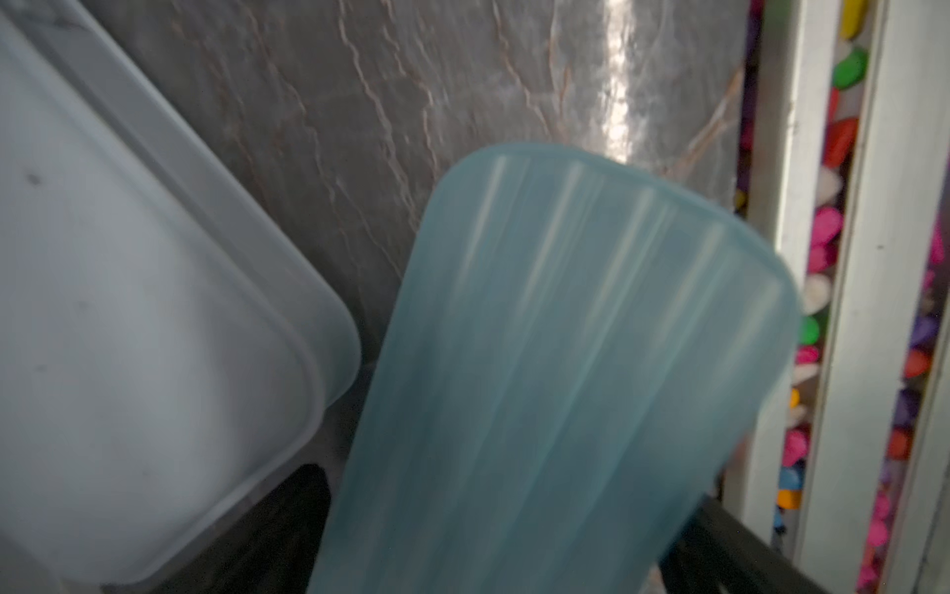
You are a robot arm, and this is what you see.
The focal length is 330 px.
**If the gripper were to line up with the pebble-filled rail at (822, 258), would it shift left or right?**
right

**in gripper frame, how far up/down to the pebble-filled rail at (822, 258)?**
up by 0.056 m

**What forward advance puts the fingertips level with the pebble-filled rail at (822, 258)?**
0.020 m

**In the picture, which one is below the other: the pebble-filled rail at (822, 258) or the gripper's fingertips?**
the gripper's fingertips

